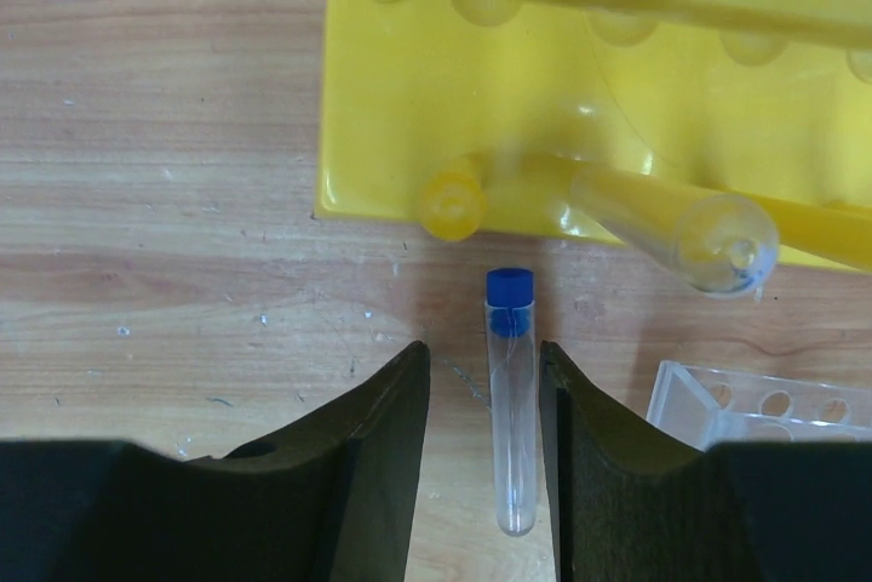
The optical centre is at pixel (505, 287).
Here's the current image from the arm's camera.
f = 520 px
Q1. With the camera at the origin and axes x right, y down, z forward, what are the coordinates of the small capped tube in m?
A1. (0.002, 0.038, 0.159)

